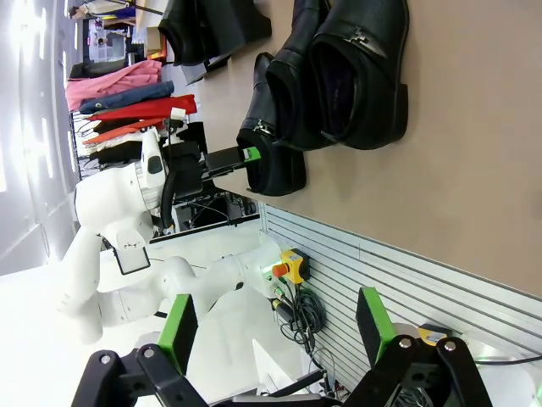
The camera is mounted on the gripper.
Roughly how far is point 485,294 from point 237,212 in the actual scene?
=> approximately 3.297 m
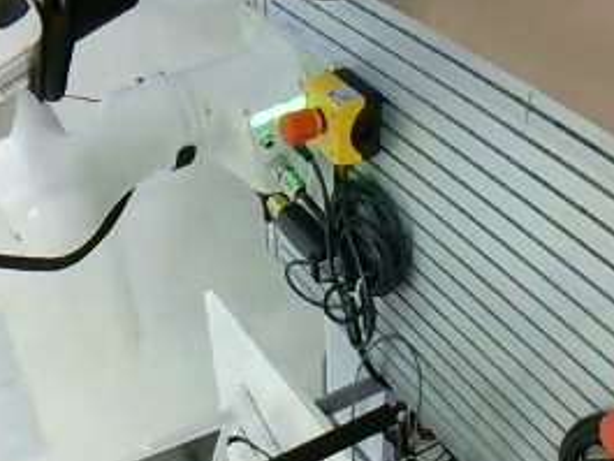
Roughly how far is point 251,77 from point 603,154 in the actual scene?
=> approximately 0.476 m
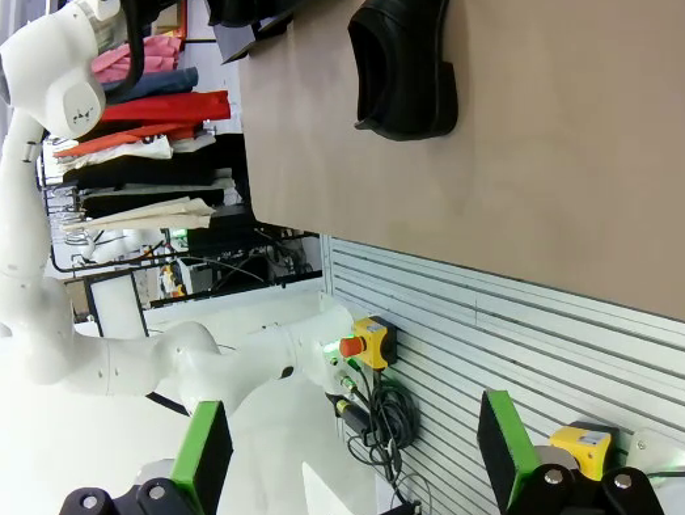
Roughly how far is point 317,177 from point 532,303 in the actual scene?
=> approximately 0.394 m
